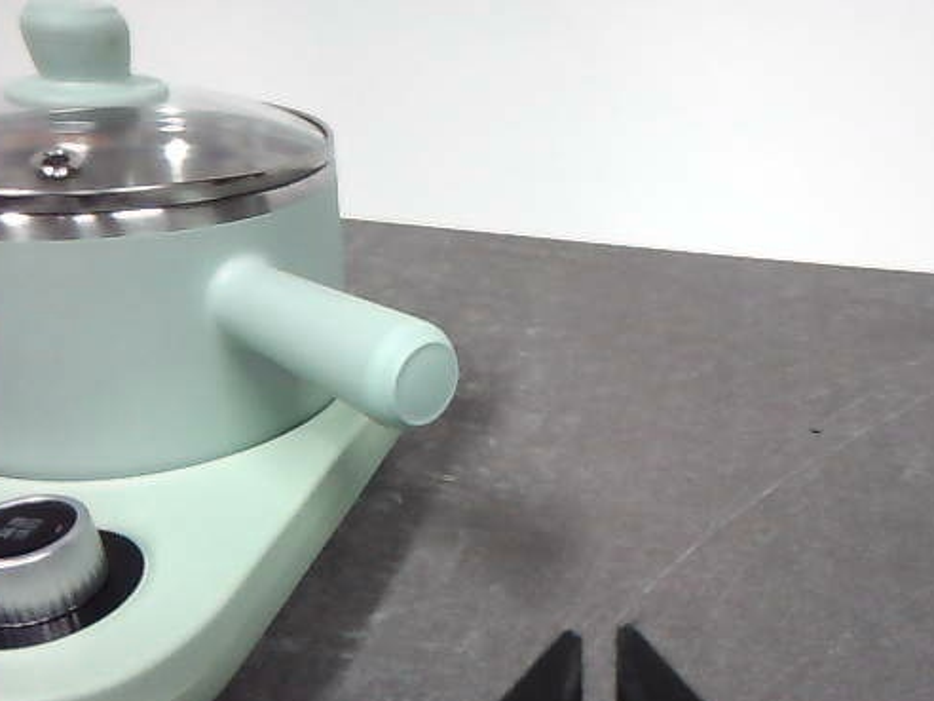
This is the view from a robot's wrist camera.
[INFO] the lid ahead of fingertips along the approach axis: 0.176 m
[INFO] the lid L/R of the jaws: left
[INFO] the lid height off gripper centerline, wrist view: up by 0.068 m
